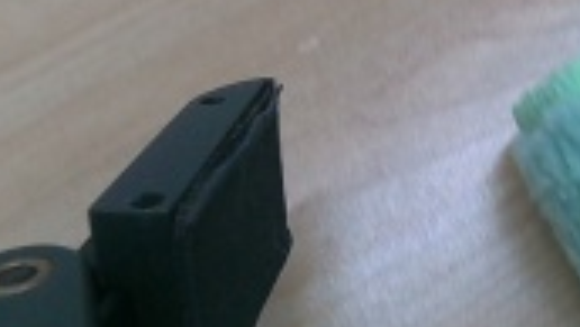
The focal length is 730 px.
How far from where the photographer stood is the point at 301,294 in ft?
0.390

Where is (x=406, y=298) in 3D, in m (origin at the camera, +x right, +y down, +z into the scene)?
(0.019, 0.021, 0.116)

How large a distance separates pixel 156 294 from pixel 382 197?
0.179 ft

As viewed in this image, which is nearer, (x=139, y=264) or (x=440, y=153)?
(x=139, y=264)

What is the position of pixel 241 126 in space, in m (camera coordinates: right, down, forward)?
(-0.005, -0.005, 0.093)

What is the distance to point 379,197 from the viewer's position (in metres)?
0.123

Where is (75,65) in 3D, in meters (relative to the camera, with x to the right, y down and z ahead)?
(-0.037, -0.018, 0.141)

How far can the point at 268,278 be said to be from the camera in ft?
0.328

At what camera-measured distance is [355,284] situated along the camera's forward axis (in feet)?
0.387

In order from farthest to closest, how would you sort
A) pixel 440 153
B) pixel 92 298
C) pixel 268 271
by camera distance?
pixel 440 153 > pixel 268 271 > pixel 92 298

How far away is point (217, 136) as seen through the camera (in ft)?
0.290

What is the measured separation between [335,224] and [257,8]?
0.147 ft

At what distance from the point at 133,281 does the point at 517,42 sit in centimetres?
8.5

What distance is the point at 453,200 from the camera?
121 millimetres

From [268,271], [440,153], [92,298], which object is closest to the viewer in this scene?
[92,298]

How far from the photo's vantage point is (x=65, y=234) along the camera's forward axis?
0.129m

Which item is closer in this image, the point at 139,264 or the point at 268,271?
the point at 139,264

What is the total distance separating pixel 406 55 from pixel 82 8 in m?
0.060

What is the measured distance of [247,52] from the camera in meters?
0.137

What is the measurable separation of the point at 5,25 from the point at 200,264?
3.45 inches

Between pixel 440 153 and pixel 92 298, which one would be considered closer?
pixel 92 298

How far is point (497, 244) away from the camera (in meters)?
0.117
